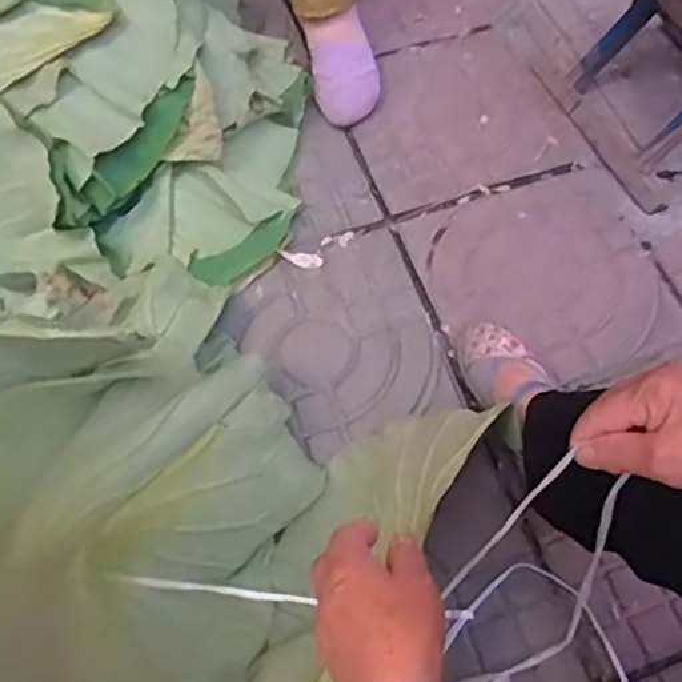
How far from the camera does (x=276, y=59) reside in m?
1.102

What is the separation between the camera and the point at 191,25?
1033mm

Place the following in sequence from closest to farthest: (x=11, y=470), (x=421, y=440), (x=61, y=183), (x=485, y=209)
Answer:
(x=11, y=470)
(x=421, y=440)
(x=61, y=183)
(x=485, y=209)

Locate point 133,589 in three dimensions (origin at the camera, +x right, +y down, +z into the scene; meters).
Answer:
(-0.163, 0.197, 0.662)

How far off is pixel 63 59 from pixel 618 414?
0.805m

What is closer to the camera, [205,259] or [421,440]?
[421,440]

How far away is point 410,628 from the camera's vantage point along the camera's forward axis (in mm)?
425

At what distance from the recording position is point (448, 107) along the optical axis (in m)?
1.123

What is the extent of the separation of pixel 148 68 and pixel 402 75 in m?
0.367

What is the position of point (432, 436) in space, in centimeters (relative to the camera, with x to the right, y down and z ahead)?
(8.9, 9.2, 77.4)

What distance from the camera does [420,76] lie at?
1.158m

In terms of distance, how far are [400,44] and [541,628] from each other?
84.5cm

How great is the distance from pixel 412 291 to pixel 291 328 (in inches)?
6.17

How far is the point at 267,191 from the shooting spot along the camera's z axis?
1.044 meters

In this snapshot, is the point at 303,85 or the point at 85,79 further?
the point at 303,85

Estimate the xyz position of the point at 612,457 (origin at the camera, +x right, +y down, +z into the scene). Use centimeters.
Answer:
(15.9, 6.8, 46.2)

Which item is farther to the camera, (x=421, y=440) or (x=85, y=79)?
(x=85, y=79)

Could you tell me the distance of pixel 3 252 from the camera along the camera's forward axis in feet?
3.220

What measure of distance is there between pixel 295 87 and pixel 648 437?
2.652 ft

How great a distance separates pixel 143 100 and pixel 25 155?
154 millimetres

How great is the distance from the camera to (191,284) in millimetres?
978

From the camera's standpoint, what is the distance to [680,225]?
1005 mm

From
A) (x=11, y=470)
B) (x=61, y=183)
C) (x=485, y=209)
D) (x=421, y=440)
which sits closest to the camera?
(x=11, y=470)
